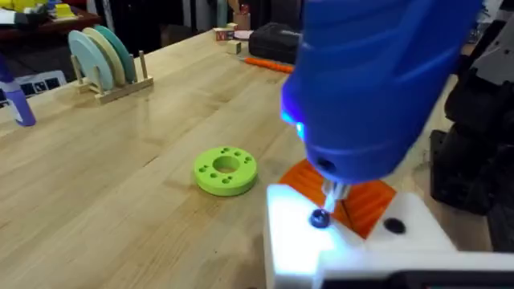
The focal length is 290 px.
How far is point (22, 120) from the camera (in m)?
0.47
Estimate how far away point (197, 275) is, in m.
0.30
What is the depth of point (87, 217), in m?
0.34
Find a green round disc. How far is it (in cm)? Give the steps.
Location: (226, 164)
Edges: (193, 171), (256, 171)
Span in the image = 256 - 193 = 63 px
Real span ≈ 8.5 cm
Depth = focal length · real span / span in the image = 290 · 8.5 / 63 = 39.1 cm
